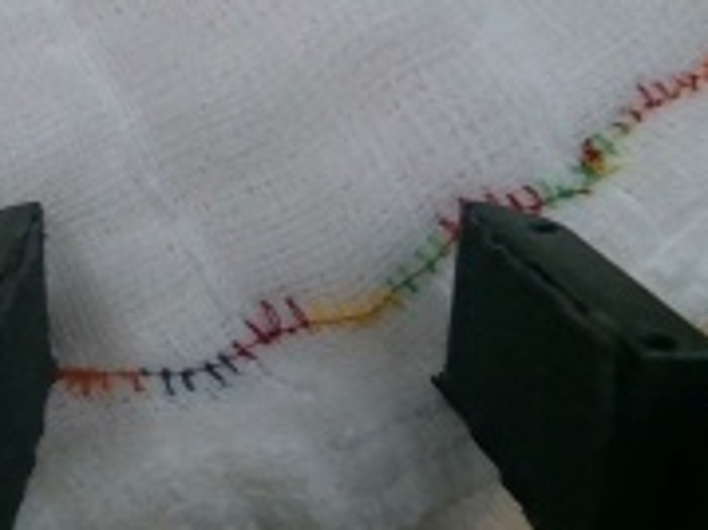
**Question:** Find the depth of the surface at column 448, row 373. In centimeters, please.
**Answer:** 9.6cm

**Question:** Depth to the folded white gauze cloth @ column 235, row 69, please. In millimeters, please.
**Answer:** 104mm

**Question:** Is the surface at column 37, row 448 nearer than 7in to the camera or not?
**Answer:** yes

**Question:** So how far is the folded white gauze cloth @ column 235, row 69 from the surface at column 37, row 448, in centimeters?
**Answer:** 5.0cm

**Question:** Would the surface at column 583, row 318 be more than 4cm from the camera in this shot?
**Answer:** yes

